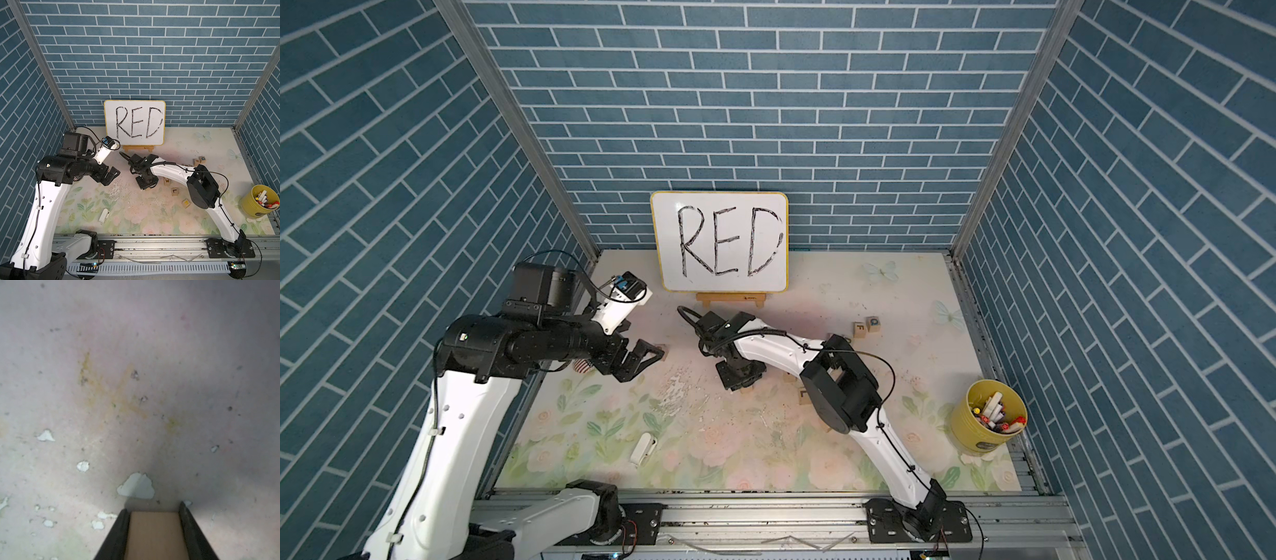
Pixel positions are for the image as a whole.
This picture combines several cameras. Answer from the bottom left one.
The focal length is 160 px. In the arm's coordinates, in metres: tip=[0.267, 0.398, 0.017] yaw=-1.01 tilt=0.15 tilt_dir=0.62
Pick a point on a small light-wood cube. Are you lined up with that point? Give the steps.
Small light-wood cube: pixel (155, 537)
Spot straight below the gripper: (151, 513)
Error right in the picture ~ 0.002 m
Error up in the picture ~ 0.005 m (as if seen from straight overhead; perspective puts the point's pixel below the landing spot)
Picture right, in the arm's axes = (cos(yaw), sin(yaw)) = (cos(-1.01), sin(-1.01)) = (0.532, -0.847)
Picture up, in the arm's axes = (-sin(yaw), cos(yaw)) = (0.847, 0.532)
Move = error right * picture right + error up * picture up = 0.002 * (0.532, -0.847) + 0.005 * (0.847, 0.532) = (0.005, 0.001) m
Target = tip + move = (0.267, 0.398) + (0.005, 0.001) = (0.272, 0.399) m
Distance to move = sqrt(0.005**2 + 0.001**2) = 0.005 m
Lined up (within 0.02 m)? 0.005 < 0.02, so yes
